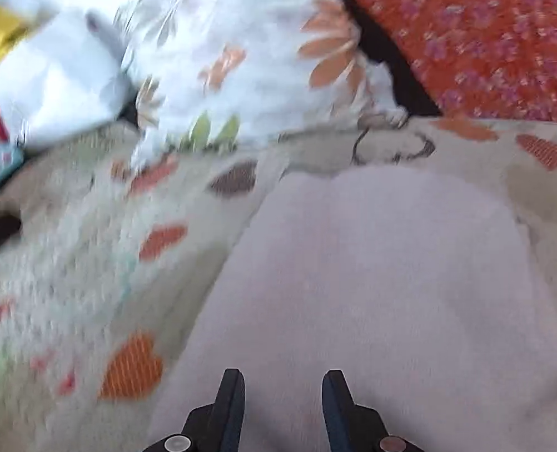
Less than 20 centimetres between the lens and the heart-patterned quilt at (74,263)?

No.

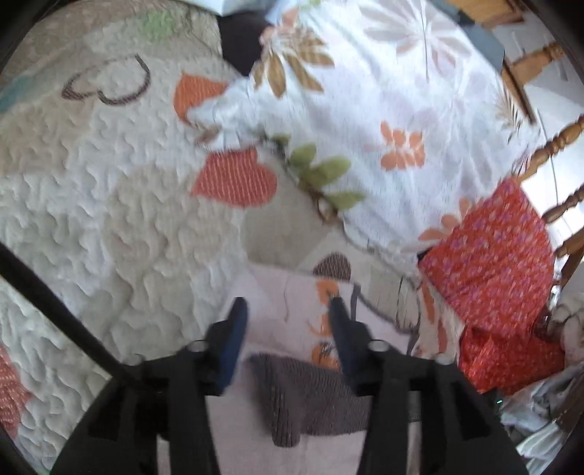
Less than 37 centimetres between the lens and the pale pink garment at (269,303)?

Yes.

